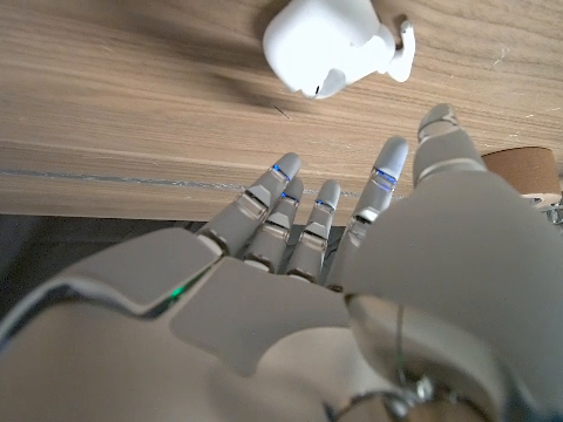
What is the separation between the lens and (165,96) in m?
0.185

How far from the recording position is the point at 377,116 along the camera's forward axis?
7.02 inches

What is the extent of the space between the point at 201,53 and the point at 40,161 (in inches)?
10.26

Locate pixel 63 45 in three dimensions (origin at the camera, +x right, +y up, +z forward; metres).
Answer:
(-0.111, 0.079, 0.156)

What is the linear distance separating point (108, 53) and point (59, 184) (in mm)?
297

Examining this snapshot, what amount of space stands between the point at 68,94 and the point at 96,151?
87 mm

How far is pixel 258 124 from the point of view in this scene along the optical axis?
0.205m

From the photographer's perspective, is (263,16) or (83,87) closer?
(263,16)

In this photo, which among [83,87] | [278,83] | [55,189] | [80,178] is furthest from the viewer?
[55,189]

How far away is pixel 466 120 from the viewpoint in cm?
17.0

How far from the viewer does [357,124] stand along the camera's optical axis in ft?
0.623

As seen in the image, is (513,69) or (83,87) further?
(83,87)

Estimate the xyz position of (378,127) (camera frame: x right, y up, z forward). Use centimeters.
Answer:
(7.4, 5.8, 19.0)

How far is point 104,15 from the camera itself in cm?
13.6

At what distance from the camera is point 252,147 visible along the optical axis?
0.237 m

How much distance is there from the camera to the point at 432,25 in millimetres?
114

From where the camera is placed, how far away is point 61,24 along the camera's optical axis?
144mm

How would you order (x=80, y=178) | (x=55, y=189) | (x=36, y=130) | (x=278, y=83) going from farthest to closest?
1. (x=55, y=189)
2. (x=80, y=178)
3. (x=36, y=130)
4. (x=278, y=83)

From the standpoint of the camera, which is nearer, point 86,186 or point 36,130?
point 36,130

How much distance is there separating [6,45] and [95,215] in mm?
424

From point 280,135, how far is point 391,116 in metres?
0.086

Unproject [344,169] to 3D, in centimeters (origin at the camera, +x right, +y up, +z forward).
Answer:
(6.6, 3.9, 26.2)

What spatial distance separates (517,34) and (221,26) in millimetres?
140
